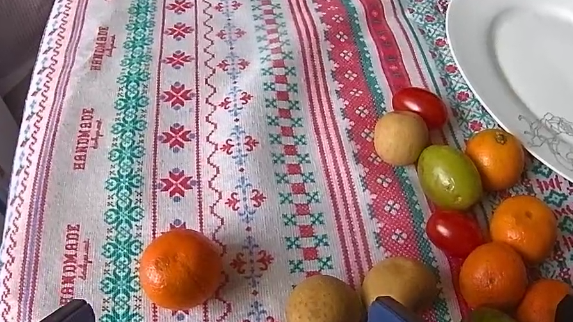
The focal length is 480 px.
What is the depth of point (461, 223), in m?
0.19
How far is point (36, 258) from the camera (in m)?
0.20
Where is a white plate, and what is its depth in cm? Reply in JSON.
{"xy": [555, 64], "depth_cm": 25.6}
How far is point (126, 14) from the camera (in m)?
0.30
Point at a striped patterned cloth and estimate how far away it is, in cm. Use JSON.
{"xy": [225, 52], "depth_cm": 27.3}
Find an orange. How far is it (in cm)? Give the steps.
Location: (182, 266)
Edge pixels: (139, 269), (222, 269)
Size in the image = 222 - 139 = 83 px
True size: about 3.2 cm
Depth = focal length * true size / size in the image = 480 * 3.2 / 83 = 18.5 cm
